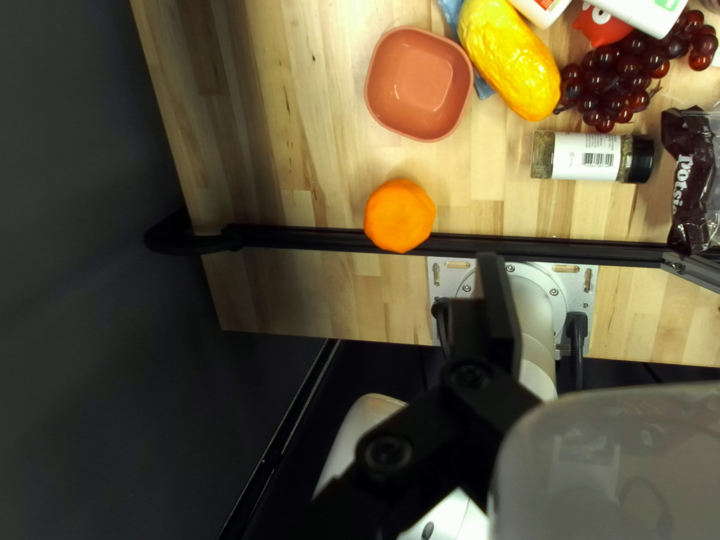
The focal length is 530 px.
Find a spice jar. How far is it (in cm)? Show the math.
Position in the image: (574, 156)
Edge pixels: (532, 154), (653, 160)
Apparent size = sqrt((653 - 532)**2 + (160 - 154)**2) = 121 px
Physical size ~ 10.6 cm
Distance from the camera = focal length * physical size / apparent size = 530 * 10.6 / 121 = 46.4 cm
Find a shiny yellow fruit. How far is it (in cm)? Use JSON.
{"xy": [511, 57], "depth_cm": 43.7}
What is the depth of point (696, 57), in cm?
43.7
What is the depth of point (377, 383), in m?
1.040
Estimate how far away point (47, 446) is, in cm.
48.8
